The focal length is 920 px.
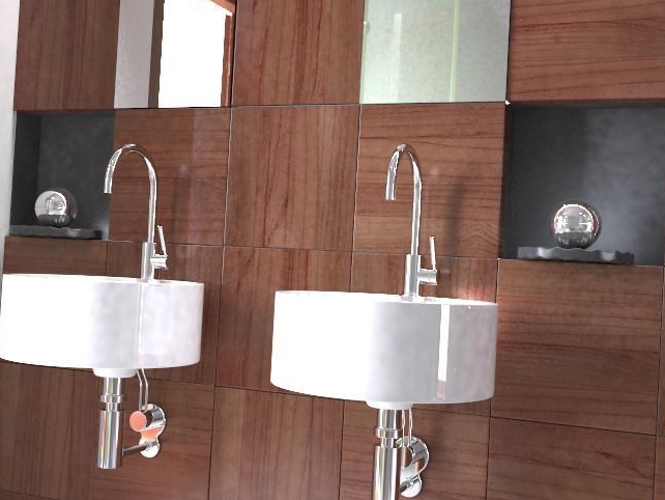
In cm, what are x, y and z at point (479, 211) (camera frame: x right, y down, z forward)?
(30, -8, 187)

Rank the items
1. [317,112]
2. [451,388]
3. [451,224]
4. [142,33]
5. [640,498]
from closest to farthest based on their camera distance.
[451,388]
[640,498]
[451,224]
[317,112]
[142,33]

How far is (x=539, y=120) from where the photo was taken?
195 centimetres

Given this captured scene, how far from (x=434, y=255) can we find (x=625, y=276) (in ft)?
1.20

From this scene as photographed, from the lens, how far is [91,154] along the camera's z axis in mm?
2384

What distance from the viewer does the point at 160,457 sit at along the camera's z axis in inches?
84.0

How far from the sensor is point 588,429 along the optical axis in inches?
69.8

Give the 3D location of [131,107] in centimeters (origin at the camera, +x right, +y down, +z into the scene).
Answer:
(-48, -34, 220)

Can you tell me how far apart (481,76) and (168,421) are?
3.43 ft

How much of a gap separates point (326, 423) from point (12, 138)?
1.10 m

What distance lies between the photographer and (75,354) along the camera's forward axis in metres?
1.75

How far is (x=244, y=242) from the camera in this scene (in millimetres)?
2073

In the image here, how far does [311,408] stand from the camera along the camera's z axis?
1995 millimetres

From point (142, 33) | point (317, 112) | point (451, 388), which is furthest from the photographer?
point (142, 33)

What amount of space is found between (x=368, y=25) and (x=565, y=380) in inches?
33.3

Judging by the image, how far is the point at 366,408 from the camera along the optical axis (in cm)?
195

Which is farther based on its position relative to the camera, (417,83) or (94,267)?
(94,267)

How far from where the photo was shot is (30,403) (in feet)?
7.49

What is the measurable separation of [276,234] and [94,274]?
0.49m

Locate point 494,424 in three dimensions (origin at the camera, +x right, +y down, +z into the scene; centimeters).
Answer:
(33, 35, 184)

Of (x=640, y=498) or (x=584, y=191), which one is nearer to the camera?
(x=640, y=498)

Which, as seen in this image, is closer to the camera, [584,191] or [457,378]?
[457,378]

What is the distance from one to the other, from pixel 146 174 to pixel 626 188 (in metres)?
1.09
